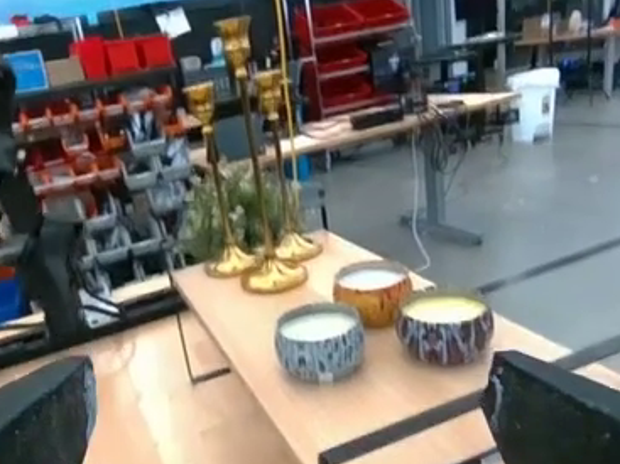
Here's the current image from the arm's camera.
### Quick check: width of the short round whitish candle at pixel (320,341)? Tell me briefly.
Somewhere near 59 millimeters.

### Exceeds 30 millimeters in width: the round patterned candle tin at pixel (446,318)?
Yes.

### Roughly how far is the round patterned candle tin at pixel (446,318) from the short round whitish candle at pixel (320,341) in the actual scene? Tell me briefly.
approx 83 millimeters

